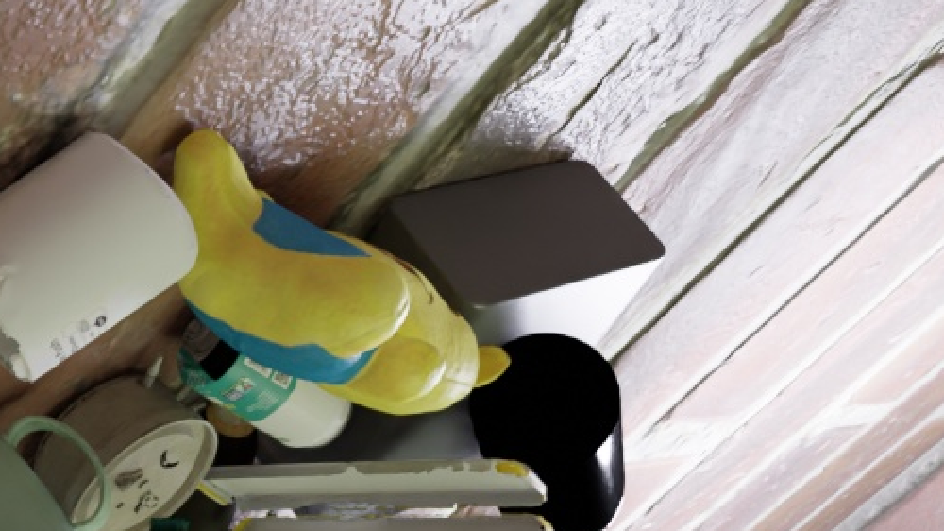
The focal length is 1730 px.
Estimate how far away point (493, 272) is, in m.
1.048
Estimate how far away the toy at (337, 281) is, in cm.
88.3
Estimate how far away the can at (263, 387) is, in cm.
98.3
